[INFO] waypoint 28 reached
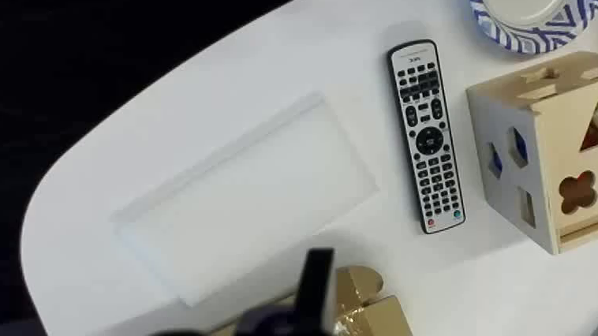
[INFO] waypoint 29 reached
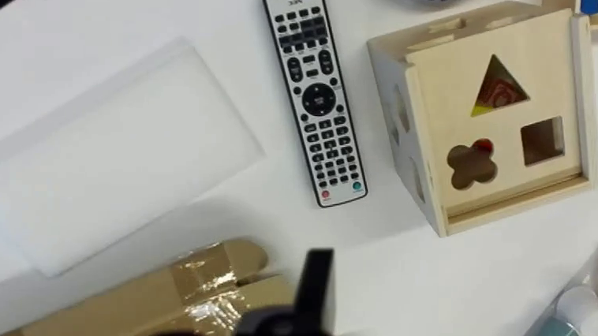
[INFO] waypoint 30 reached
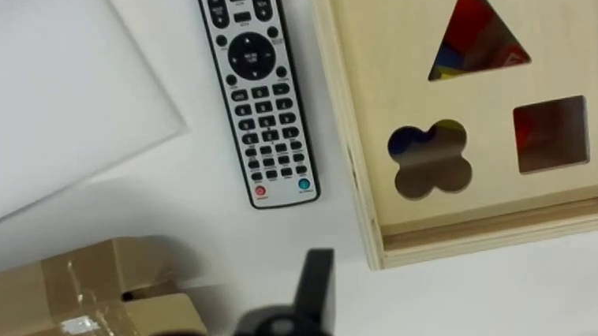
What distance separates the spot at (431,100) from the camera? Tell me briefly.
It's about 10.6 inches away.

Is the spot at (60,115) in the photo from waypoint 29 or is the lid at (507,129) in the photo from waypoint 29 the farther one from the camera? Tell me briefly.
The spot at (60,115) in the photo from waypoint 29 is further.

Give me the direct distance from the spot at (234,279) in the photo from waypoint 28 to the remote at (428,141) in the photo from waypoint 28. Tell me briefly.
Around 9.8 inches, point to point.

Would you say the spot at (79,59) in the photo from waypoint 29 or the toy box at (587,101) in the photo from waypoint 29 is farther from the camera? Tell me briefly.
The spot at (79,59) in the photo from waypoint 29 is deeper.

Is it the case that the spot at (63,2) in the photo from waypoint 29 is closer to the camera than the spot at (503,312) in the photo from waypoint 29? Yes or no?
Yes.

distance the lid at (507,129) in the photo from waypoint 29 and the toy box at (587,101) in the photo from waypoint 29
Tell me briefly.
Best guess: 2.5 inches.

